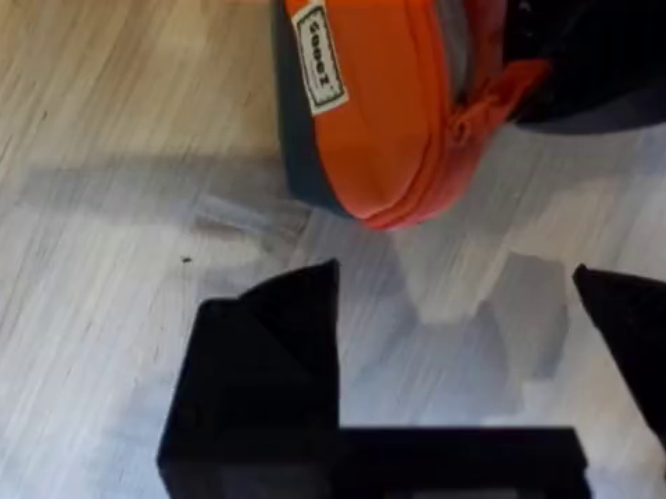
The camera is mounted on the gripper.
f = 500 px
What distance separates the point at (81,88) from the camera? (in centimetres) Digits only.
22.7

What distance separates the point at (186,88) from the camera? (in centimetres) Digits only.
23.3

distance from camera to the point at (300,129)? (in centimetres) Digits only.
22.9

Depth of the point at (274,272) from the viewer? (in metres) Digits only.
0.241

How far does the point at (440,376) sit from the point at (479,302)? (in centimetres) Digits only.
4.3

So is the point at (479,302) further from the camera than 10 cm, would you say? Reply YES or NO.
YES.

